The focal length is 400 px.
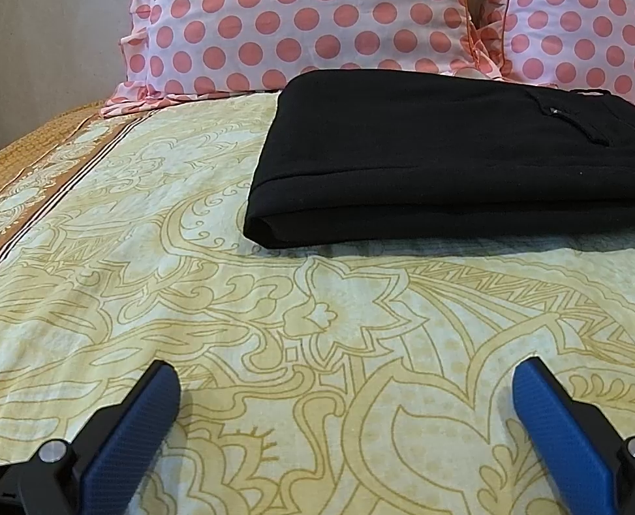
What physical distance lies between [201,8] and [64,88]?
0.357 meters

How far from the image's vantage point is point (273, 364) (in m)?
0.123

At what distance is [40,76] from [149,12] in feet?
1.038

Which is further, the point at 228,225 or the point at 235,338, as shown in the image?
the point at 228,225

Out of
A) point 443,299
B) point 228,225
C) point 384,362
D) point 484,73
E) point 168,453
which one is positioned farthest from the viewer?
point 484,73

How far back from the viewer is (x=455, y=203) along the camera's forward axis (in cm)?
16.0

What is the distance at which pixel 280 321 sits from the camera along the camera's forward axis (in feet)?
0.456

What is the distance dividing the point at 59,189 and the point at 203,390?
0.785ft

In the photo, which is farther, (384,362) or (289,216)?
(289,216)

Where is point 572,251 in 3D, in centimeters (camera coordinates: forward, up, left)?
(15.8, 0.3, -11.7)

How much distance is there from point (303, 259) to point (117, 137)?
29.4 cm

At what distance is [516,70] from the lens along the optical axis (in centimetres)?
42.4

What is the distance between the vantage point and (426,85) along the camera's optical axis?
30.5 centimetres

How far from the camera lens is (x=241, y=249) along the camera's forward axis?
0.175 metres

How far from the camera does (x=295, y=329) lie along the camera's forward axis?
0.444 ft

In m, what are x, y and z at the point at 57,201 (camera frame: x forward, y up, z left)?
(0.241, 0.039, 0.188)

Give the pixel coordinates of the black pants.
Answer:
[472,156]

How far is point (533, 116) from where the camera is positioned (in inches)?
10.12

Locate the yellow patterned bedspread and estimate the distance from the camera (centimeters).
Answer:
[349,325], 13.5 centimeters
